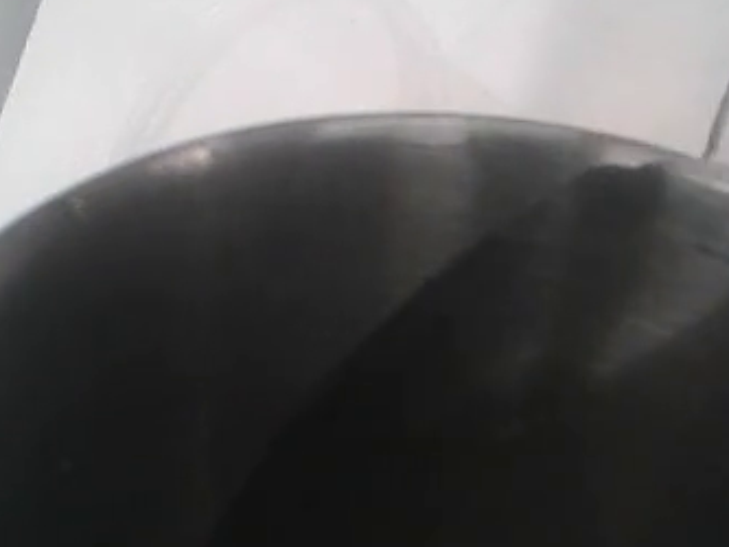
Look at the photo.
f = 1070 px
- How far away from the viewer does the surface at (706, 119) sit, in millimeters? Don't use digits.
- Three hundred thirty-two millimetres.
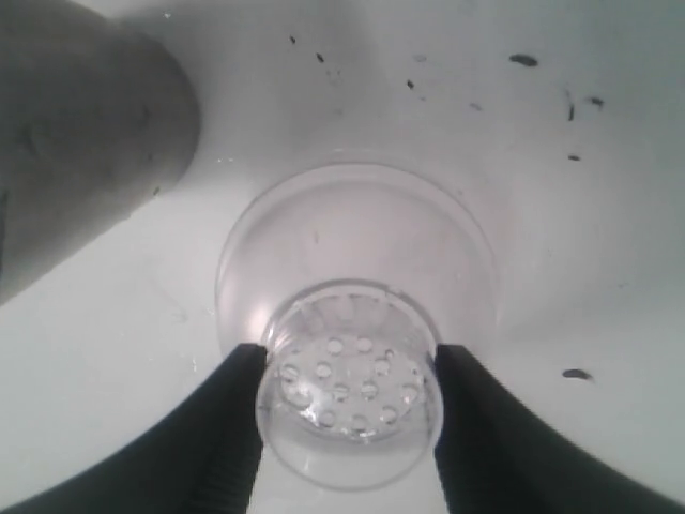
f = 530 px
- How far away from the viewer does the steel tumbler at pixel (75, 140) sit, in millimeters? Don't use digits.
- Ninety-nine millimetres.
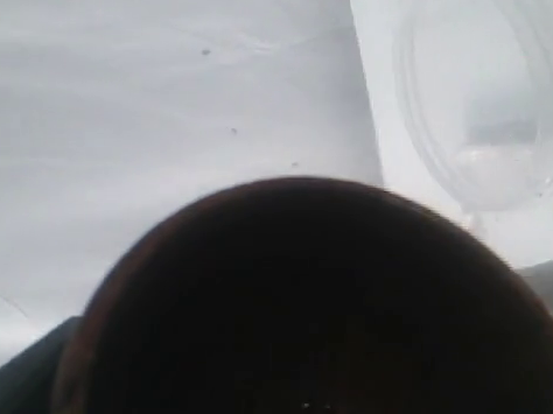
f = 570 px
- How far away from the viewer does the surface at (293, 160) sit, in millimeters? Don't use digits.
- Six hundred ninety-nine millimetres.
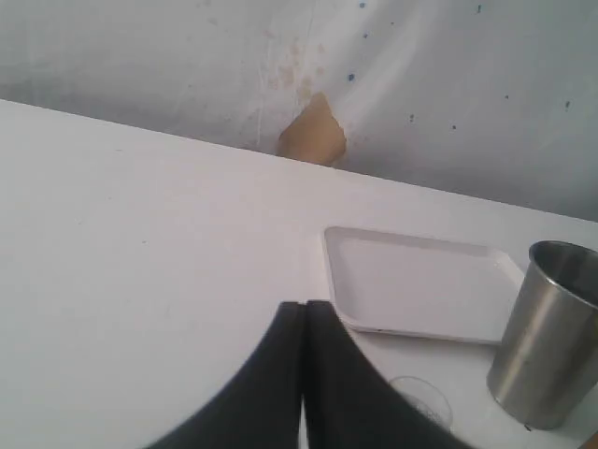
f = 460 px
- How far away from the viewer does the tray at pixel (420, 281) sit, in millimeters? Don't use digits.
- Five hundred five millimetres.
